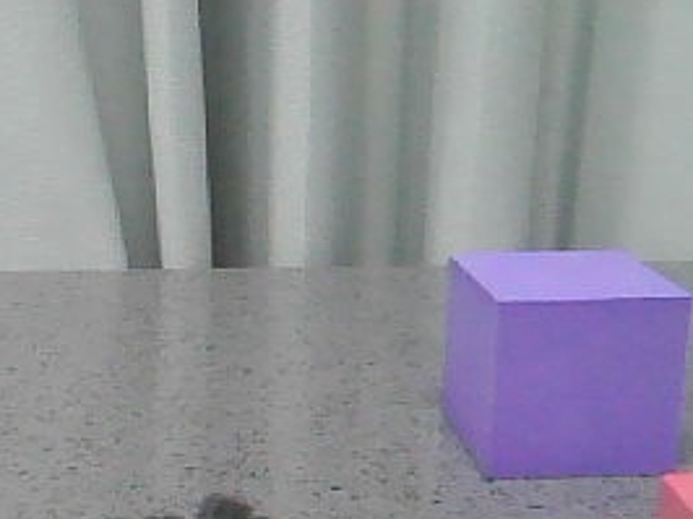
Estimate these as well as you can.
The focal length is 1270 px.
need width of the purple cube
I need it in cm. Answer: approx. 7.9 centimeters
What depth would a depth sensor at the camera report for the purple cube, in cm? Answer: approx. 39.8 centimeters
